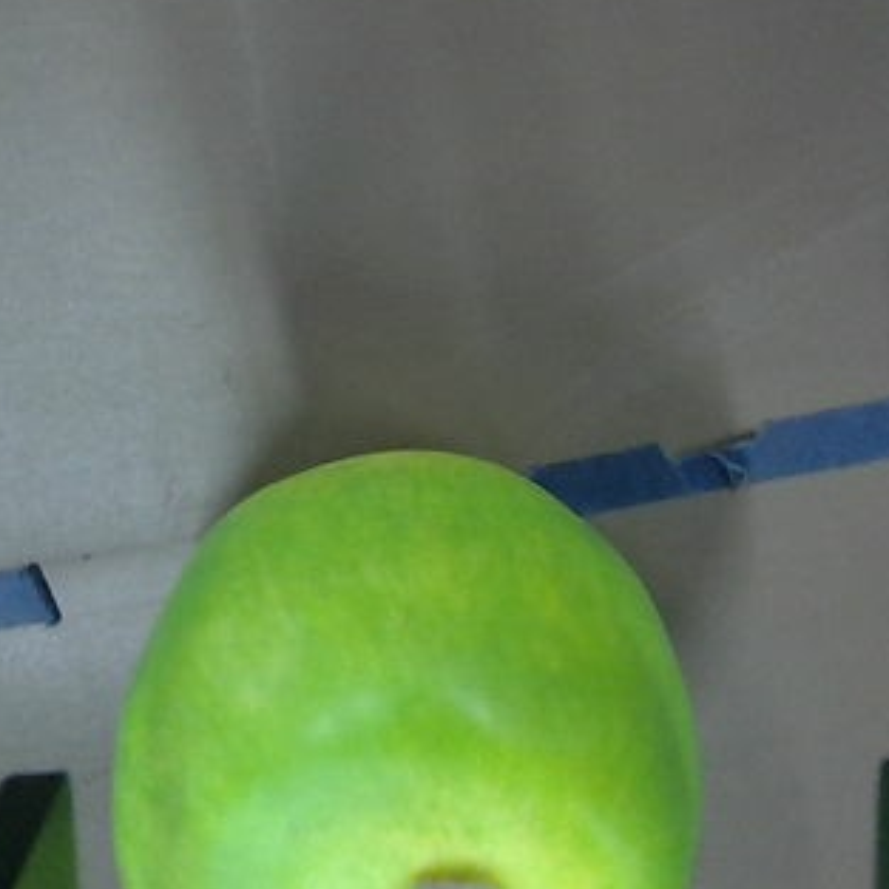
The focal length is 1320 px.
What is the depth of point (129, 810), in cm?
16.5
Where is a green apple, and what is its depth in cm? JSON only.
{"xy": [404, 776], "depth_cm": 14.9}
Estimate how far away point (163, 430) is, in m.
0.203
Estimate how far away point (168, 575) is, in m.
0.210
